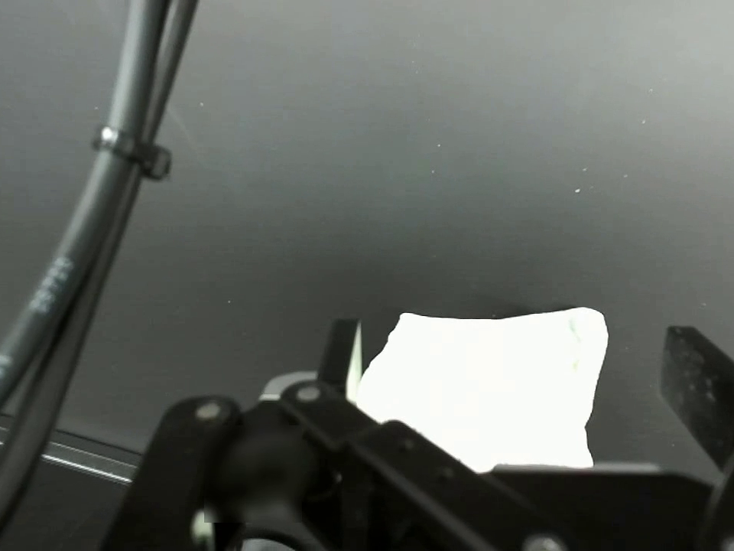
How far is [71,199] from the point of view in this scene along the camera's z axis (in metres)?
0.40

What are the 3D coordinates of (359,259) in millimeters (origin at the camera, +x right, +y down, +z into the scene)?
(-4, -10, 374)

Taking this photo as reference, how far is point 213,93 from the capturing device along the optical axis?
0.36 m

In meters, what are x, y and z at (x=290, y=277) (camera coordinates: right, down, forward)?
(-0.052, 0.001, 0.388)

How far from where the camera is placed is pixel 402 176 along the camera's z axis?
13.87 inches

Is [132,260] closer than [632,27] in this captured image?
No

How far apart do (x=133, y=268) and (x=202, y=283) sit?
5.0cm

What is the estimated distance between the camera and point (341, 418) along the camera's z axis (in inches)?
4.22

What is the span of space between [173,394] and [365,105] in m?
0.26

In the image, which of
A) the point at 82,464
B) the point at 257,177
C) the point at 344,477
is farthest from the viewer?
the point at 82,464

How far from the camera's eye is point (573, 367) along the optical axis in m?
0.34

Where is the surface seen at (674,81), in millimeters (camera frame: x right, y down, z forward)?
(175, -110, 307)

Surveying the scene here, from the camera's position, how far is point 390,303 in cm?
37.9

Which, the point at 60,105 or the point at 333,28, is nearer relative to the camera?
the point at 333,28

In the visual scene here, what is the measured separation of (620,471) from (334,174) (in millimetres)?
291

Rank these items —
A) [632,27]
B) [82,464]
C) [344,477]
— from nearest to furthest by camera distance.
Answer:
[344,477] < [632,27] < [82,464]

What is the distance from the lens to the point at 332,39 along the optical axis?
0.34 m

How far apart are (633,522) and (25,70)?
0.42 meters

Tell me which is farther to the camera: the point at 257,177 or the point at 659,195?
the point at 257,177

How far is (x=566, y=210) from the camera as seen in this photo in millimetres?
340

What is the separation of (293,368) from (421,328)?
0.10 m

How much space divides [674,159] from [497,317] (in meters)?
0.14

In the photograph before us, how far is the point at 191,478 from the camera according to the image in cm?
9.1
